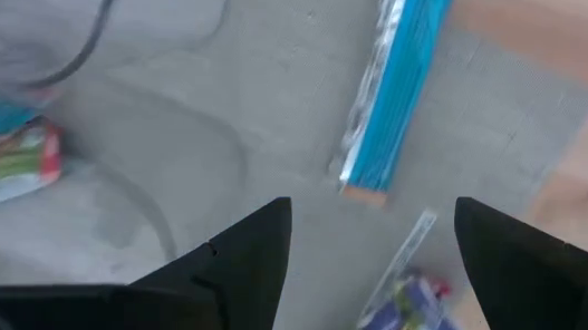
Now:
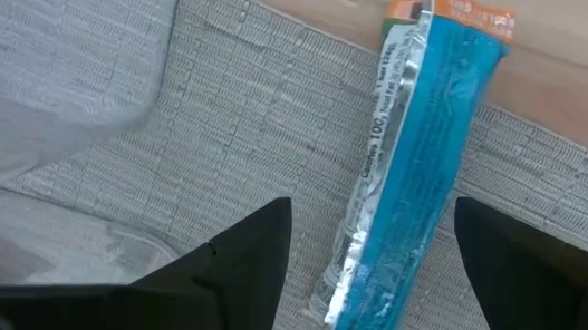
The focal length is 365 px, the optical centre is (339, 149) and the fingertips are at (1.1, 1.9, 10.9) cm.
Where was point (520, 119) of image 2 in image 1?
[471, 34]
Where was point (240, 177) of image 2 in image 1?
[281, 79]
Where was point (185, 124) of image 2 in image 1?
[244, 40]
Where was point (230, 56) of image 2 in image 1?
out of view
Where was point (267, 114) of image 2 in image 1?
[301, 32]
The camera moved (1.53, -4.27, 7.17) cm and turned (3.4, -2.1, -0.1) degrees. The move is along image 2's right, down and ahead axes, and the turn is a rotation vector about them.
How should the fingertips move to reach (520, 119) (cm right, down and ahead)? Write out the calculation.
Same point in image 1: (471, 34)
Lens distortion: small
Corrected for the turn = (471, 34) rotated by (-3.4, 2.1, 0.1) degrees = (484, 56)
Disparity in y = 56 - 119 = -63 px
Pixels from centre = 56 - 149 = -93 px
Depth = (focal length * move down - pixels from centre * move ahead) / disparity = (365 * (-4.27) - (-93) * 7.17) / (-63) = (-1558.55 - (-666.81)) / (-63) = -891.74 / (-63) = 14.2 cm
Right of the camera = (x - centre x) * depth / focal length = (520 - 339) * 14.2 / 365 = 7.0 cm
Down from the camera = (y - centre y) * depth / focal length = (119 - 149) * 14.2 / 365 = -1.2 cm
From the fingertips = (right, down, depth) - fingertips = (7.0, -1.2, 14.2) - (1.1, 1.9, 10.9) = (5.9, -3.1, 3.3) cm
If I closed now, would that point be between the fingertips? no
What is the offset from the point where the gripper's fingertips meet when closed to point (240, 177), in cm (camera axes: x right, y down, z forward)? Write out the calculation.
Same point in image 1: (281, 79)
Lens distortion: small
Corrected for the turn = (281, 79) rotated by (-3.4, 2.1, 0.1) degrees = (295, 101)
Disparity in y = 101 - 177 = -76 px
Pixels from centre = 101 - 149 = -48 px
Depth = (focal length * move down - pixels from centre * move ahead) / disparity = (365 * (-4.27) - (-48) * 7.17) / (-76) = (-1558.55 - (-344.16)) / (-76) = -1214.39 / (-76) = 16.0 cm
Right of the camera = (x - centre x) * depth / focal length = (240 - 339) * 16.0 / 365 = -4.3 cm
Down from the camera = (y - centre y) * depth / focal length = (177 - 149) * 16.0 / 365 = 1.2 cm
From the fingertips = (right, down, depth) - fingertips = (-4.3, 1.2, 16.0) - (1.1, 1.9, 10.9) = (-5.4, -0.7, 5.1) cm
If I closed now, would that point be between the fingertips? no
